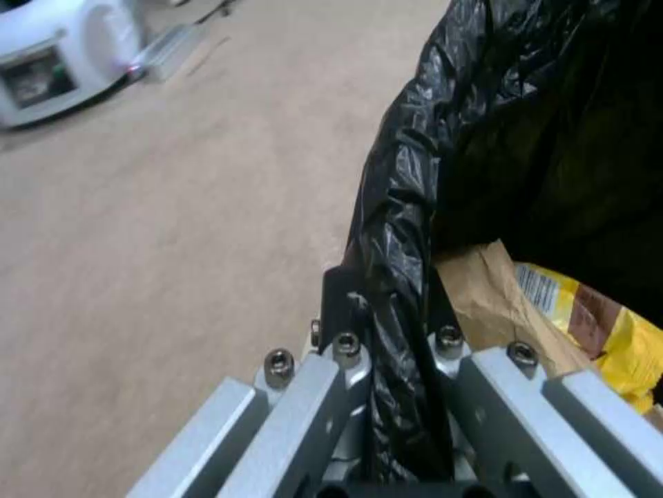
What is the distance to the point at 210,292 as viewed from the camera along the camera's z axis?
1.872 feet

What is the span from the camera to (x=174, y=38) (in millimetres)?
1117

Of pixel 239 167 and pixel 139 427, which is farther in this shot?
pixel 239 167

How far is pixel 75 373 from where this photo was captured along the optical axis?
1.709 feet

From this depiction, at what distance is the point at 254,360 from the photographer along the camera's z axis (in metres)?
0.489

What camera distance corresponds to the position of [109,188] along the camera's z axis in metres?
0.780

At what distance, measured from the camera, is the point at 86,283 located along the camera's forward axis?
0.623 m

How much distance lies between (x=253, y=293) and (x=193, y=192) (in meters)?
0.283

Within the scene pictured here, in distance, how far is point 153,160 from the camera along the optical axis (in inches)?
32.28

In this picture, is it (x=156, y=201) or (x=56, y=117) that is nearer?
(x=156, y=201)

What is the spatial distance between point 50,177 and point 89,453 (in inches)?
25.49

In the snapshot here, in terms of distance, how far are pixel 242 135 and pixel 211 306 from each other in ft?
1.277

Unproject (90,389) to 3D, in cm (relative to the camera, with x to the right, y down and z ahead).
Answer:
(-36.0, 15.5, 50.2)

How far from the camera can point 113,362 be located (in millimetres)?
522

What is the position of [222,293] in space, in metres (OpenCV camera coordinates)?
(-0.181, 0.052, 0.565)

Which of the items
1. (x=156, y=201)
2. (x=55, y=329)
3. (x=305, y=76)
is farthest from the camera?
(x=305, y=76)

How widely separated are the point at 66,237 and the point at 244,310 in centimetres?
46.1

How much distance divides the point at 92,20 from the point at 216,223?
2.241ft

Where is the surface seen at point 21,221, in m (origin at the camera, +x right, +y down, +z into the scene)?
(-0.704, -0.052, 0.760)

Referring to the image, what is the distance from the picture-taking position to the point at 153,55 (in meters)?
1.059

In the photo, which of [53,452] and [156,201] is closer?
[53,452]

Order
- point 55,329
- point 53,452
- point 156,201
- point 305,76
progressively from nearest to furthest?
point 53,452 → point 55,329 → point 156,201 → point 305,76

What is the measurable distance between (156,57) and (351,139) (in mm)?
718
